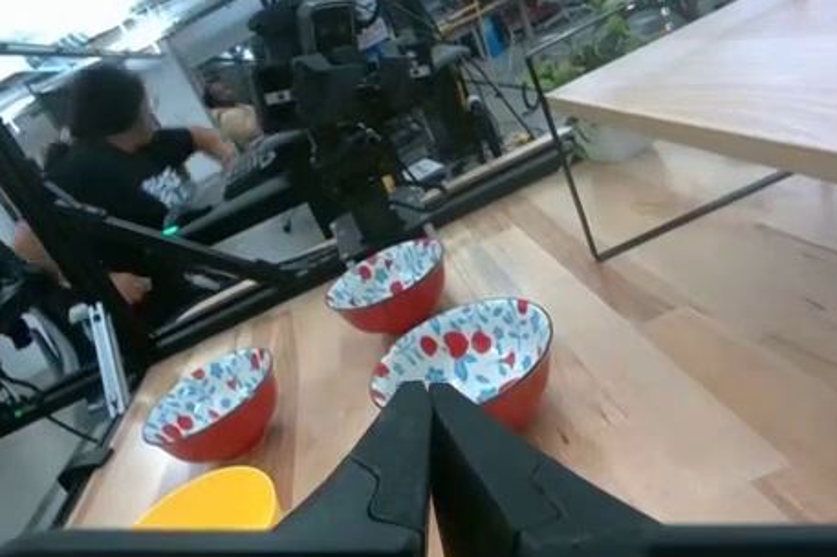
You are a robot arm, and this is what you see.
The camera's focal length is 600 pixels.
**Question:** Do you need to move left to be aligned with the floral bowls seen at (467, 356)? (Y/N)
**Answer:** N

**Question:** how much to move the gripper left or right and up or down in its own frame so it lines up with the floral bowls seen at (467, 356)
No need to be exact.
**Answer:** 6 centimeters to the right and 13 centimeters down

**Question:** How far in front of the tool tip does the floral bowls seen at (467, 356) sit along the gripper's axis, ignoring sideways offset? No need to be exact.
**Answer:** 28 centimeters

